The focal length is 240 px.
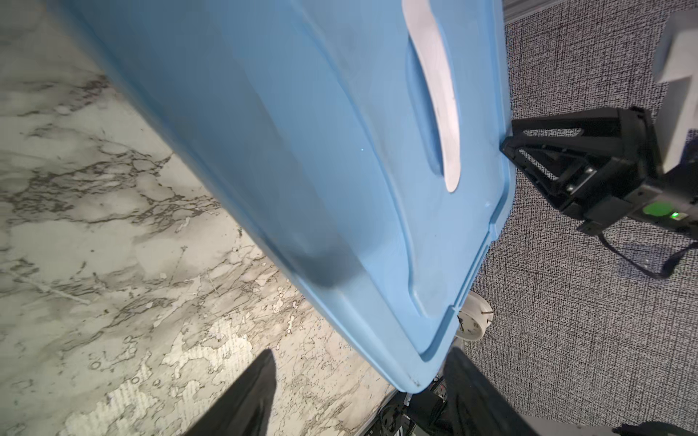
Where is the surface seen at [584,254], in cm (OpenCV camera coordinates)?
(49.6, 6.2, 53.7)

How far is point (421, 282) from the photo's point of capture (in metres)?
0.150

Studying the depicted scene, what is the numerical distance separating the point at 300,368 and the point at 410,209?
0.288 meters

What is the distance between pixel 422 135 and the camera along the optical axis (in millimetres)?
125

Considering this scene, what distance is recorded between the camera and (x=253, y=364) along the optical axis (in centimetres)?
8.0

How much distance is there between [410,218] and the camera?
12.8 centimetres

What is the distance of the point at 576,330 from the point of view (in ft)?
1.860

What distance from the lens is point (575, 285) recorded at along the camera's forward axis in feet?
1.821

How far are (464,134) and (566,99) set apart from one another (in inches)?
21.18

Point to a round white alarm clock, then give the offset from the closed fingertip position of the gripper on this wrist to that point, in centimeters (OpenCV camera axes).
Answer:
[472,321], offset (24.3, 14.4, 43.1)

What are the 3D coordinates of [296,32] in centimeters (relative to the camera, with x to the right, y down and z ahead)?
(-1.8, -5.1, 6.9)

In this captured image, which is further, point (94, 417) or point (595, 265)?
point (595, 265)

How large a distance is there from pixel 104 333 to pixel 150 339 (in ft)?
0.097

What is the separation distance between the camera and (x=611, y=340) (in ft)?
1.732

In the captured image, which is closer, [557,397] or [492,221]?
[492,221]

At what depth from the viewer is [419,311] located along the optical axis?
0.153m

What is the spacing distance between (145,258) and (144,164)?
0.071 meters

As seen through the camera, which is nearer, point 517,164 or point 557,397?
point 517,164
